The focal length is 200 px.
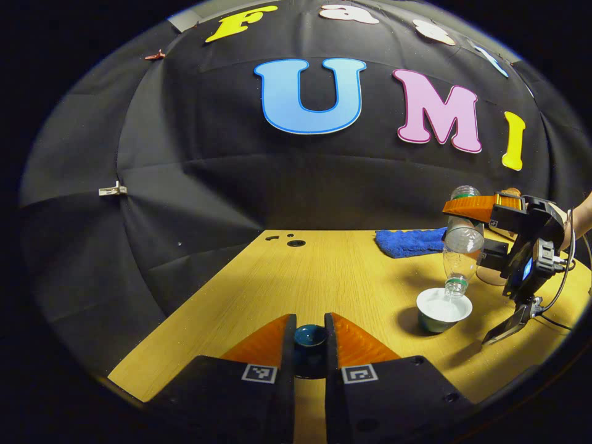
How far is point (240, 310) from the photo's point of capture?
0.276 meters

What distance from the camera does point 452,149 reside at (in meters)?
0.455

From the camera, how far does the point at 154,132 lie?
48.5cm

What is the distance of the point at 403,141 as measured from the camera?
482 mm

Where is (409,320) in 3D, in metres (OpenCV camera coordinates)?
(0.162, 0.161, 0.216)

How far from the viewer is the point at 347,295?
1.019ft

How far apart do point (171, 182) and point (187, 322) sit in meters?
0.529

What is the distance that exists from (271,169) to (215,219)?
279 mm

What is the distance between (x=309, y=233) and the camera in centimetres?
67.9

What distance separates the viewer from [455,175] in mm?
492

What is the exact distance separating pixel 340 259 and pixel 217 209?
0.451 metres

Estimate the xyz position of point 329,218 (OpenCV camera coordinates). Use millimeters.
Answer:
(109, -13, 634)

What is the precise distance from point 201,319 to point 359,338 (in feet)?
0.835

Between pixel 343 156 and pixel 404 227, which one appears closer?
pixel 343 156

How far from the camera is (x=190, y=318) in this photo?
24.5 cm

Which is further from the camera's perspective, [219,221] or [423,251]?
[219,221]

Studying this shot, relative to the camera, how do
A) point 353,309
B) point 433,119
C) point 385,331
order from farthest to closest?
point 433,119
point 353,309
point 385,331

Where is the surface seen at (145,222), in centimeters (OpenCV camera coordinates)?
(-49.7, -0.1, 51.5)

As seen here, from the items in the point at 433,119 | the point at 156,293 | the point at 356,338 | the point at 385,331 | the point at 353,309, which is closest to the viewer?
the point at 356,338

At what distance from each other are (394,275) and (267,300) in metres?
0.258

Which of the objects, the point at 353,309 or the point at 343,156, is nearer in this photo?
the point at 353,309

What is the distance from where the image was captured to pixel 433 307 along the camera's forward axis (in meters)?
0.190

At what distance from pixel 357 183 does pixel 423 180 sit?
22.5 cm
